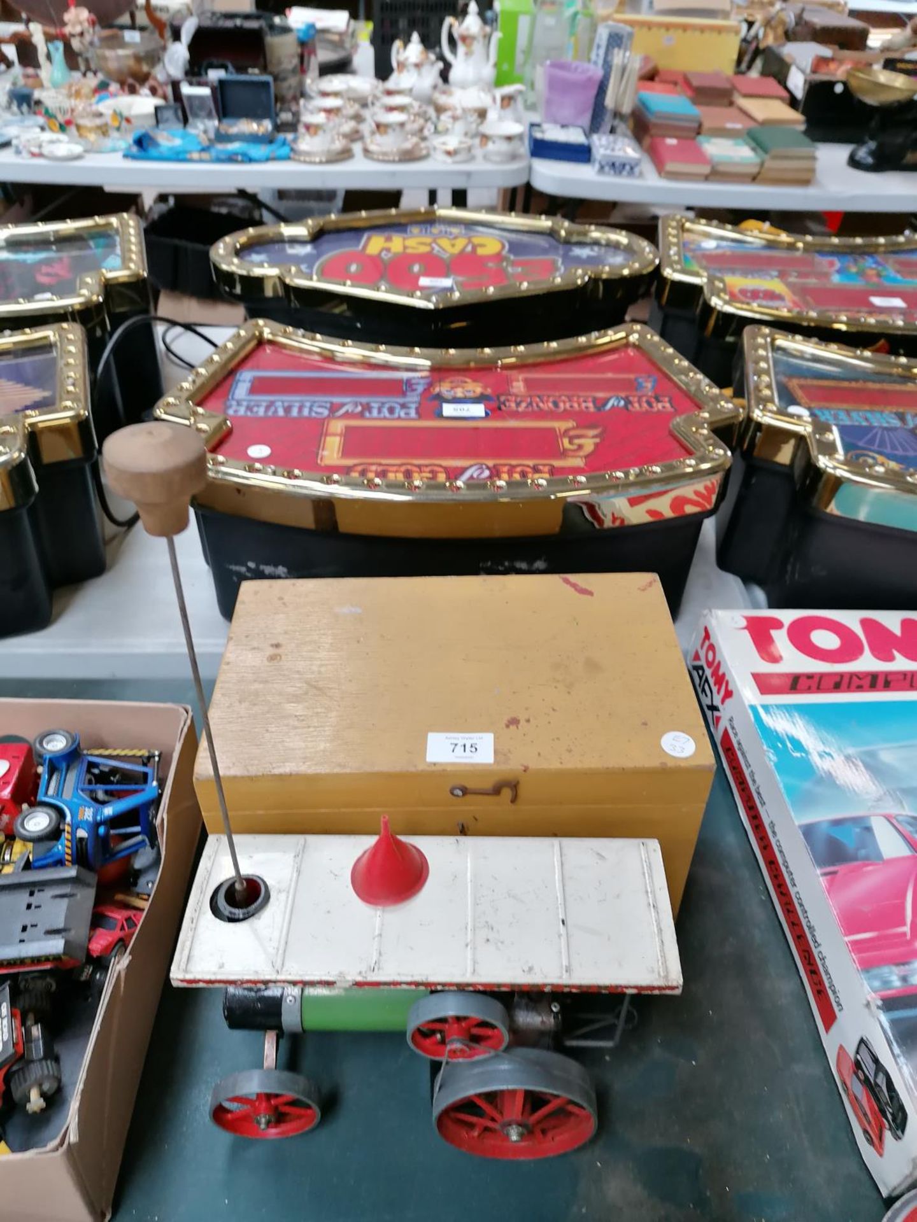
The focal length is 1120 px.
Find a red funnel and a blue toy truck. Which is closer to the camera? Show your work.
Red funnel: at (389, 870), depth ≈ 52.4 cm
Blue toy truck: at (88, 804), depth ≈ 63.4 cm
Comparison: 52.4 < 63.4
Closer to the camera: red funnel
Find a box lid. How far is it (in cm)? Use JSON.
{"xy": [455, 676], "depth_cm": 58.7}
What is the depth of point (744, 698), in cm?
67.3
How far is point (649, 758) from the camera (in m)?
0.545
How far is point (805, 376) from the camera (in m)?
0.789
